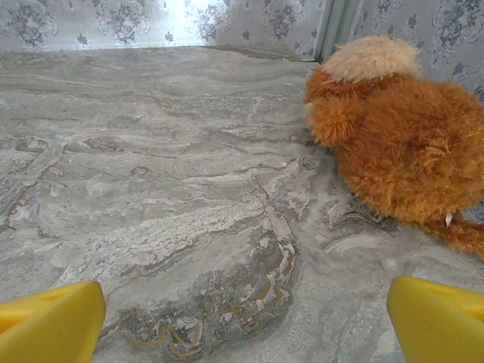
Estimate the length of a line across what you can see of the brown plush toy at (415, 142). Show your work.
Real span ≈ 10.4 cm
Opposite edges: (367, 203), (460, 86)
Span in the image = √((460 - 367)² + (203 - 86)²) = 149 px
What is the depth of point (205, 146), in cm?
27.5
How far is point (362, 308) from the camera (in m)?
0.175
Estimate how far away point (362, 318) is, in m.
0.171
